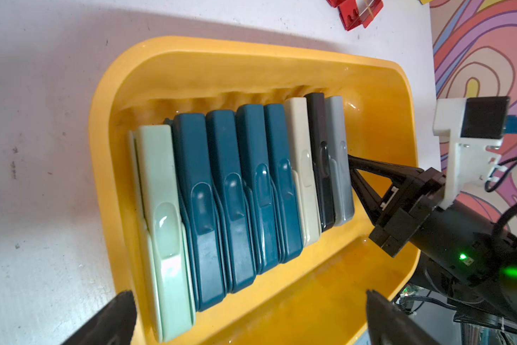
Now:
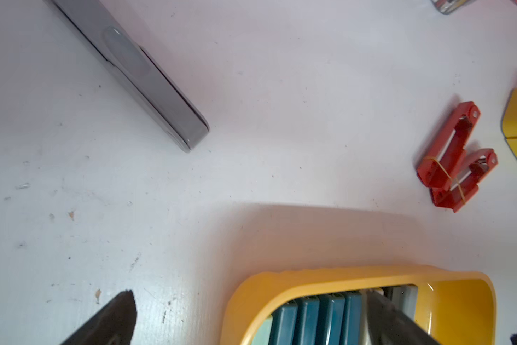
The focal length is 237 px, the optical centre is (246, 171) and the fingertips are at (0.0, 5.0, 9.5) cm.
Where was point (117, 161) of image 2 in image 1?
out of view
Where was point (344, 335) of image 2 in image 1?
[273, 150]
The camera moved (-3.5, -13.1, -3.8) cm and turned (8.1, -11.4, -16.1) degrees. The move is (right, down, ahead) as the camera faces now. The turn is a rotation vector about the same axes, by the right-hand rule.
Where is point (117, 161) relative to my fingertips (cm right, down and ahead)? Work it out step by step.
Same point in image 1: out of view, so can't triangulate
Depth by eye: about 18.9 cm
Right of the camera = (x - centre x) * depth / focal length = (117 - 246) * 18.9 / 237 = -10.3 cm
Down from the camera = (y - centre y) * depth / focal length = (161 - 171) * 18.9 / 237 = -0.8 cm
From the fingertips = (right, down, depth) - fingertips = (-10.3, -0.8, 18.9) - (0.0, 5.0, 9.5) = (-10.3, -5.8, 9.4) cm
Between the fingers? no
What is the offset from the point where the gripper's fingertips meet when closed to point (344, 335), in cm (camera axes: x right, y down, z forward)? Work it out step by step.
Same point in image 1: (273, 150)
Lens distortion: small, but non-square pixels can throw off triangulation
Depth by eye: about 24.2 cm
Right of the camera: about 10.0 cm
Down from the camera: about 15.7 cm
From the fingertips = (right, down, depth) - fingertips = (10.0, 15.7, 24.2) - (0.0, 5.0, 9.5) = (10.0, 10.7, 14.7) cm
Between the fingers? no
